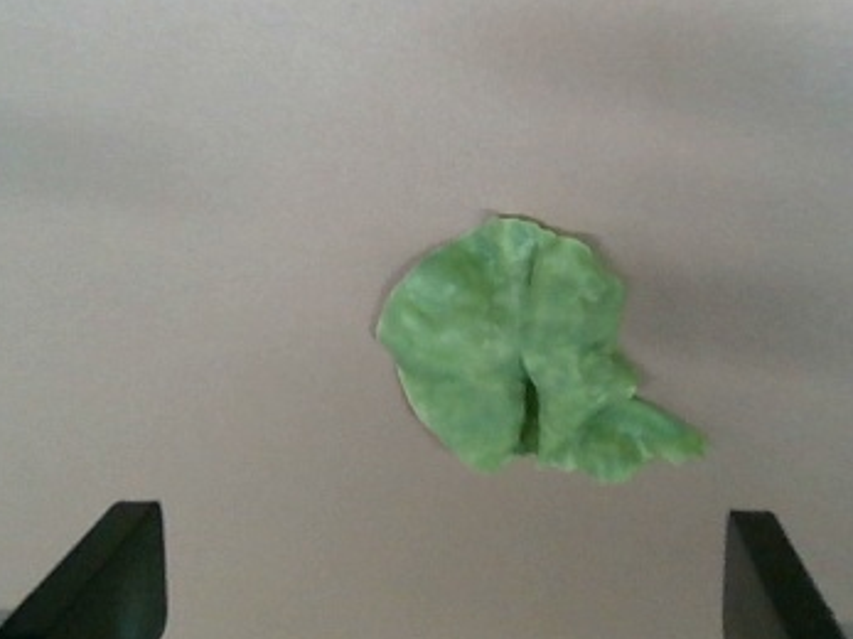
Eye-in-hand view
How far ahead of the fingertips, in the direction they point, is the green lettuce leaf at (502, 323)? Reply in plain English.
The fingertips would come level with the green lettuce leaf at (502, 323) after a forward move of 21.7 cm.
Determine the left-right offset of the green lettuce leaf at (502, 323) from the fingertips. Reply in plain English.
The off-center distance of the green lettuce leaf at (502, 323) from the gripper centerline is 0.8 cm to the right.
